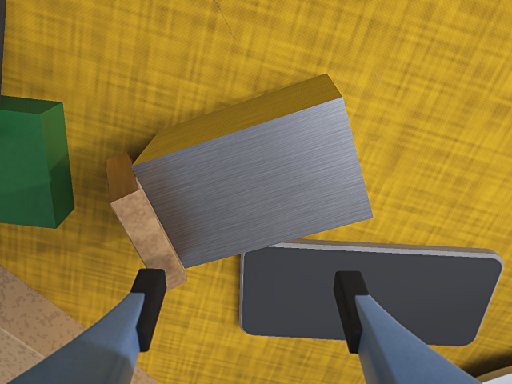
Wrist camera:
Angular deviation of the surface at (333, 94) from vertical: 0 degrees
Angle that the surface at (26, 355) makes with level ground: 0 degrees
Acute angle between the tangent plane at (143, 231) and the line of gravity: 66 degrees
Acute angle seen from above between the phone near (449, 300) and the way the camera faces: 88 degrees
